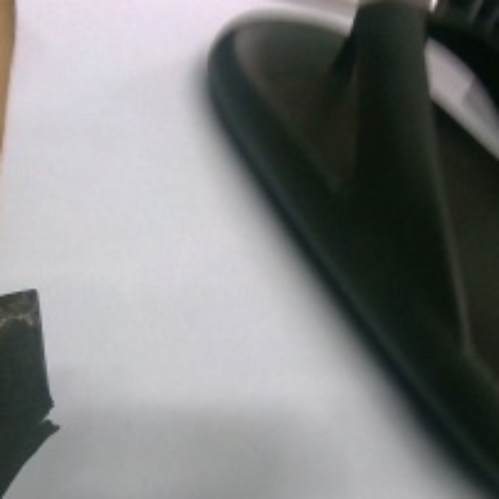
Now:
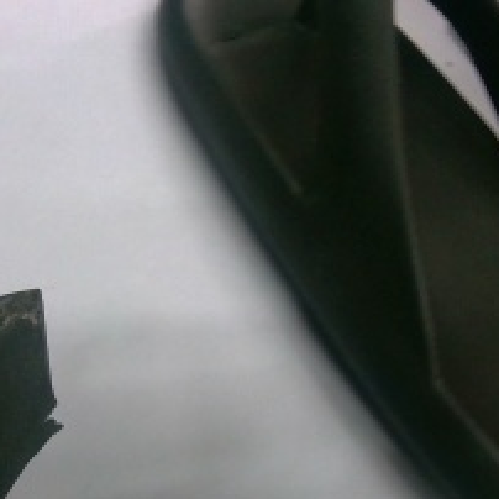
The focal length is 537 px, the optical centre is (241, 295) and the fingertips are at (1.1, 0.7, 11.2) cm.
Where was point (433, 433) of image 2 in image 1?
[465, 404]
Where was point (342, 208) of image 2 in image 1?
[380, 198]
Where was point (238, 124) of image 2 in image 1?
[283, 137]
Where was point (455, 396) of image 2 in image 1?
[486, 363]
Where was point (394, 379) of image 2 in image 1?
[426, 353]
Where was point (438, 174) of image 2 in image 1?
[465, 195]
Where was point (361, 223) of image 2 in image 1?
[398, 209]
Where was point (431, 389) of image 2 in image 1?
[461, 357]
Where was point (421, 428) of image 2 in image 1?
[452, 400]
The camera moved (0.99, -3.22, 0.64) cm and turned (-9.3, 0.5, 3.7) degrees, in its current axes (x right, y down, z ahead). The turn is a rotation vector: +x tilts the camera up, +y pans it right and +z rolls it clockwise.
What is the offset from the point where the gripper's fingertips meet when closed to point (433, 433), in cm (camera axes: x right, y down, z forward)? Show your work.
In image 1: (465, 404)
Lens distortion: small
Without the rotation = (465, 404) rotated by (9.3, -0.5, -3.7) degrees = (459, 301)
Disparity in y = 301 - 433 = -132 px
Pixels from centre = 301 - 295 = 6 px
Depth = (focal length * move down - pixels from centre * move ahead) / disparity = (537 * (-3.22) - 6 * 0.64) / (-132) = (-1729.14 - 3.84) / (-132) = -1732.98 / (-132) = 13.1 cm
Right of the camera = (x - centre x) * depth / focal length = (433 - 241) * 13.1 / 537 = 4.7 cm
Down from the camera = (y - centre y) * depth / focal length = (433 - 295) * 13.1 / 537 = 3.4 cm
Offset = (right, down, depth) - fingertips = (4.7, 3.4, 13.1) - (1.1, 0.7, 11.2) = (3.6, 2.7, 1.9) cm
Between the fingers? no
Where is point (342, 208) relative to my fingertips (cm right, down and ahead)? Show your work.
In image 1: (380, 198)
Lens distortion: small
Without the rotation = (380, 198) rotated by (9.3, -0.5, -3.7) degrees = (371, 96)
Disparity in y = 96 - 208 = -112 px
Pixels from centre = 96 - 295 = -199 px
Depth = (focal length * move down - pixels from centre * move ahead) / disparity = (537 * (-3.22) - (-199) * 0.64) / (-112) = (-1729.14 - (-127.36)) / (-112) = -1601.78 / (-112) = 14.3 cm
Right of the camera = (x - centre x) * depth / focal length = (342 - 241) * 14.3 / 537 = 2.7 cm
Down from the camera = (y - centre y) * depth / focal length = (208 - 295) * 14.3 / 537 = -2.3 cm
Offset = (right, down, depth) - fingertips = (2.7, -2.3, 14.3) - (1.1, 0.7, 11.2) = (1.6, -3.0, 3.1) cm
Between the fingers? no
